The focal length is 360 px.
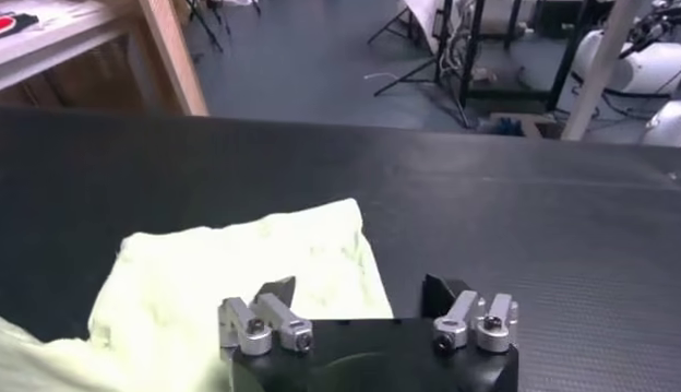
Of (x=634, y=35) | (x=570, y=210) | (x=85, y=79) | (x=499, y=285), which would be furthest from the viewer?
(x=634, y=35)

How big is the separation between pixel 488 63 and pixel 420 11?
24.71 inches

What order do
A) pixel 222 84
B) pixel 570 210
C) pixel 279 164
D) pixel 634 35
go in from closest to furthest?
pixel 570 210
pixel 279 164
pixel 634 35
pixel 222 84

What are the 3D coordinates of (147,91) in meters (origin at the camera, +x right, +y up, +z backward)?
(-0.555, 0.301, -1.037)

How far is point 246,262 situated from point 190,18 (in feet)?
13.118

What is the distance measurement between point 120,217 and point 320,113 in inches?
75.55

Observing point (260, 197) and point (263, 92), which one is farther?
point (263, 92)

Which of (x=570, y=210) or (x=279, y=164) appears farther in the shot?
(x=279, y=164)

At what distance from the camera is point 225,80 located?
8.447 ft

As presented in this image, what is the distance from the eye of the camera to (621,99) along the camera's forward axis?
2.079m

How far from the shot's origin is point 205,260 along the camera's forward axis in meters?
0.250

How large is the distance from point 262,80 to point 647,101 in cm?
240.1

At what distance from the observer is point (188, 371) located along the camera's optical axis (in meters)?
0.204

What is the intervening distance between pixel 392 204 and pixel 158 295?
17.5cm

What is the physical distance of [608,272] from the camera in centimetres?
22.3

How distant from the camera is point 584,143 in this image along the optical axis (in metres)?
0.333

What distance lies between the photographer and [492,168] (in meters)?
0.309

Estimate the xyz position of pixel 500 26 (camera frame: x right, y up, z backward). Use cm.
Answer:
(134.4, 142.1, -300.4)

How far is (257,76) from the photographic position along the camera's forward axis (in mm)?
2604

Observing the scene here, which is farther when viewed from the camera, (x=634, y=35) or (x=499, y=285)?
(x=634, y=35)

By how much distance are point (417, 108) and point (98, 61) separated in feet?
5.204

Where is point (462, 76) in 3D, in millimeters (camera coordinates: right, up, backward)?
(659, 644, -1942)

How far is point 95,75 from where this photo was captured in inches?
38.39
